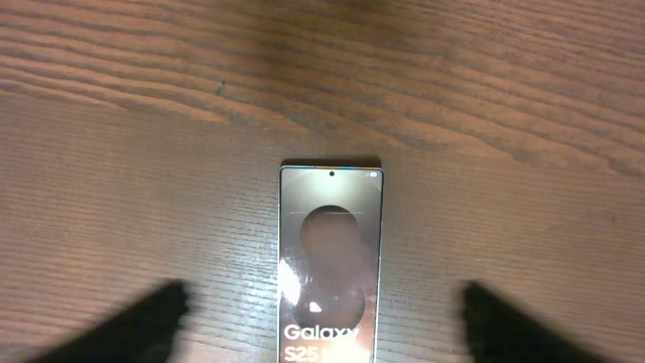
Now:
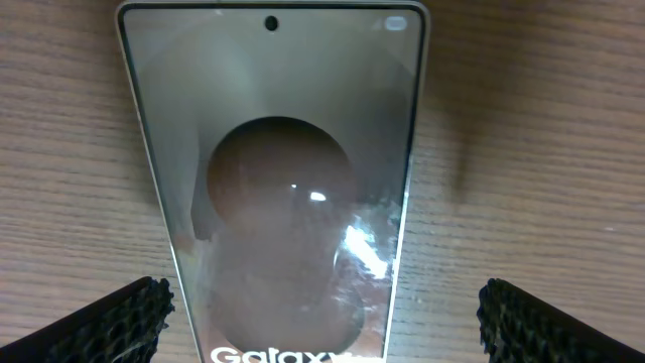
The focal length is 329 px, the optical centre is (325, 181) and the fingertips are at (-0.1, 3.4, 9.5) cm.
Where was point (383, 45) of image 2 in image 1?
[369, 181]
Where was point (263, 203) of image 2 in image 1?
[322, 241]
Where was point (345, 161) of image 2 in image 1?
[356, 223]
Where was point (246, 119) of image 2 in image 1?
[319, 206]
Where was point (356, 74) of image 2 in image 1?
[360, 190]
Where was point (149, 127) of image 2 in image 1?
[281, 209]
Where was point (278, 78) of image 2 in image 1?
[332, 191]
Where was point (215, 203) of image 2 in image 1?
[302, 241]
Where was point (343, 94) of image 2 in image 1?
[355, 197]
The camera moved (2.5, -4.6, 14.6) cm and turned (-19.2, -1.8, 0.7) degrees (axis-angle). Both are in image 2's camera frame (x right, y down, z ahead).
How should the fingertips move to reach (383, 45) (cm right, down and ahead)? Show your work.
Same point in image 1: (369, 181)
Lens distortion: small
With the camera's turn undone = (369, 181) rotated by (19.2, 1.8, -0.7) degrees = (382, 65)
Disparity in y = 65 - 45 = 20 px
Pixels from centre = 65 - 181 = -116 px
Depth = (focal length * move down - pixels from centre * move ahead) / disparity = (329 * (-4.6) - (-116) * 14.6) / 20 = (-1513.4 - (-1693.6)) / 20 = 180.2 / 20 = 9.0 cm
Right of the camera = (x - centre x) * depth / focal length = (383 - 325) * 9.0 / 329 = 1.6 cm
Down from the camera = (y - centre y) * depth / focal length = (45 - 181) * 9.0 / 329 = -3.7 cm
Offset = (right, down, depth) - fingertips = (1.6, -3.7, 9.0) - (-0.1, 3.4, 9.5) = (1.7, -7.1, -0.5) cm
Would closing now pinch that exact spot? no
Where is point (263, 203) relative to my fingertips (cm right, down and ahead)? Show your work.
Same point in image 1: (322, 241)
Lens distortion: small
With the camera's turn undone = (322, 241) rotated by (19.2, 1.8, -0.7) degrees = (332, 130)
Disparity in y = 130 - 203 = -73 px
Pixels from centre = 130 - 181 = -51 px
Depth = (focal length * move down - pixels from centre * move ahead) / disparity = (329 * (-4.6) - (-51) * 14.6) / (-73) = (-1513.4 - (-744.6)) / (-73) = -768.8 / (-73) = 10.5 cm
Right of the camera = (x - centre x) * depth / focal length = (263 - 325) * 10.5 / 329 = -2.0 cm
Down from the camera = (y - centre y) * depth / focal length = (203 - 181) * 10.5 / 329 = 0.7 cm
Offset = (right, down, depth) - fingertips = (-2.0, 0.7, 10.5) - (-0.1, 3.4, 9.5) = (-1.9, -2.7, 1.0) cm
Would closing now pinch that exact spot? no
